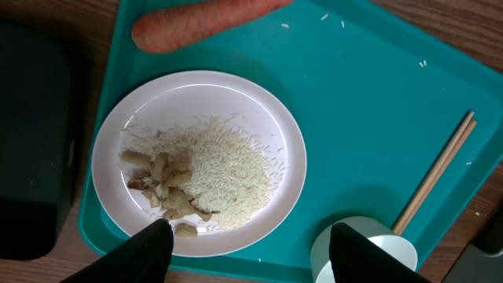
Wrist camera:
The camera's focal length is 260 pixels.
Prompt: L/R offset to the orange carrot at pixel column 171, row 27 from the tips?
Options: left by 0.054 m | right by 0.054 m
Response: left by 0.054 m

Prompt: From the wrist cam's point of view, where is the plate at pixel column 187, row 97 relative to the gripper's aim, horizontally and vertically?
Options: right by 0.054 m; up by 0.012 m | left by 0.054 m; up by 0.012 m
Response: left by 0.054 m; up by 0.012 m

Prompt: In the wrist camera, up or down from the end effector centerline, how far is the orange carrot at pixel column 171, row 27?
Options: down by 0.066 m | up by 0.066 m
Response: up by 0.066 m

Prompt: Approach-axis distance from fingertips to the plate at pixel column 187, row 97, please.
Options: 0.064 m | 0.014 m | 0.030 m | 0.138 m
Response: 0.138 m

